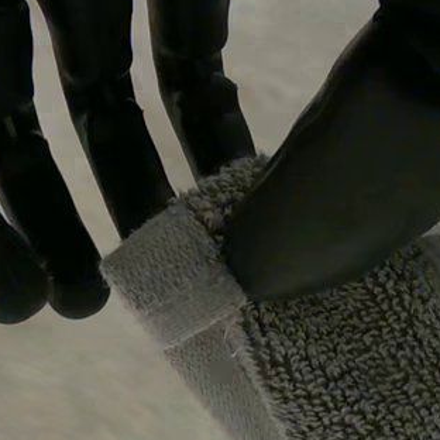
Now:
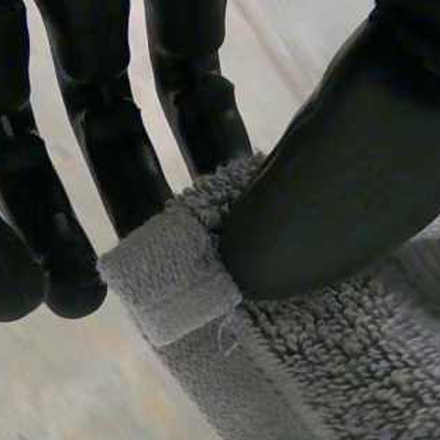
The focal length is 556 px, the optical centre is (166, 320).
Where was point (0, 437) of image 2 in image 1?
out of view
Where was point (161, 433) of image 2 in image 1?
out of view
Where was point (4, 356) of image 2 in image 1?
out of view
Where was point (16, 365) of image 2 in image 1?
out of view
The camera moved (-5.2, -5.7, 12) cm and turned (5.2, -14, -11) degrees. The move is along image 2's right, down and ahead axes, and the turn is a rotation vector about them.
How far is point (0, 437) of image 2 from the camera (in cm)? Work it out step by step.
Match in image 1: out of view, so can't triangulate
Estimated depth ≈ 58.4 cm
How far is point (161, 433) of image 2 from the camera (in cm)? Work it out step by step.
Match in image 1: out of view, so can't triangulate
Estimated depth ≈ 57.2 cm
